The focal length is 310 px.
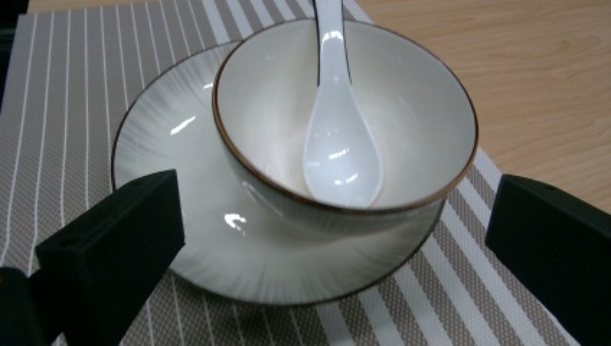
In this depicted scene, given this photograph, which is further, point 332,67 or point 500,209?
point 332,67

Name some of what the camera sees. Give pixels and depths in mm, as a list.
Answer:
- bowl (404,101): 167 mm
- spoon (340,144): 166 mm

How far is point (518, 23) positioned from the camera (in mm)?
325

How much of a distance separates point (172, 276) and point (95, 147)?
0.103m

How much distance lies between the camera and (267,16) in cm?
29.4

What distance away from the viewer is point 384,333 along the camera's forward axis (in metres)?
0.151

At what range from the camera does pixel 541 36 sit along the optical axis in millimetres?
315

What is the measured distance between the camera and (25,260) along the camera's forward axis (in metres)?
0.156

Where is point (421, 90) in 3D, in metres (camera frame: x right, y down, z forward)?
(0.060, -0.043, 0.161)

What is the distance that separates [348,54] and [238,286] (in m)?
0.130

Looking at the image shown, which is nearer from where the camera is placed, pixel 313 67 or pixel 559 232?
pixel 559 232

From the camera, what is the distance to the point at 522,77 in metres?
0.275

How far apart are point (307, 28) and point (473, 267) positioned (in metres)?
0.159

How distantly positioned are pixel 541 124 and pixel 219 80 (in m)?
0.246

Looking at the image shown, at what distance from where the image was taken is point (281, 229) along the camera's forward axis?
17.1cm

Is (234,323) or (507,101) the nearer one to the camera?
(234,323)

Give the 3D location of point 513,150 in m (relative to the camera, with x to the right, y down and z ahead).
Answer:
(0.151, -0.017, 0.225)

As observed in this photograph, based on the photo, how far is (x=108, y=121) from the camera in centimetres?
21.0
